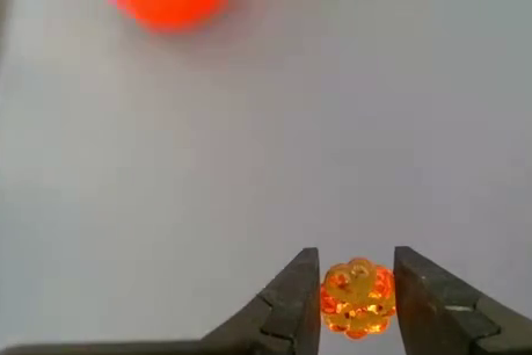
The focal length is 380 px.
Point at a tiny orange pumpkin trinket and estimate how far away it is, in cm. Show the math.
Position in the image: (356, 304)
Endpoints: (358, 258), (358, 338)
Size in the image = 338 - 258 = 80 px
Physical size ≈ 2.2 cm
Depth = focal length · physical size / size in the image = 380 · 2.2 / 80 = 10.5 cm
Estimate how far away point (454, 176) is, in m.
0.175
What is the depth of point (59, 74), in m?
0.304
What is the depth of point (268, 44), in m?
0.239
